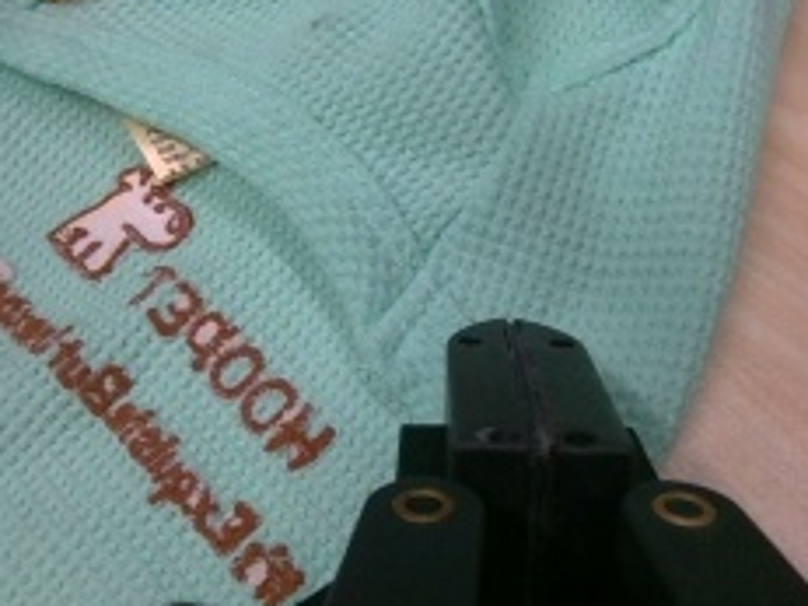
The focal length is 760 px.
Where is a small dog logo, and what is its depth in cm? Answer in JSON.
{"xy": [141, 215], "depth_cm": 13.7}
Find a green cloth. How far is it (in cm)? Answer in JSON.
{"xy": [29, 443], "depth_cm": 12.4}
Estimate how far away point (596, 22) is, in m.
0.14
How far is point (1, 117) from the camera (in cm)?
14.6
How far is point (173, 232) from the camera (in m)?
0.13
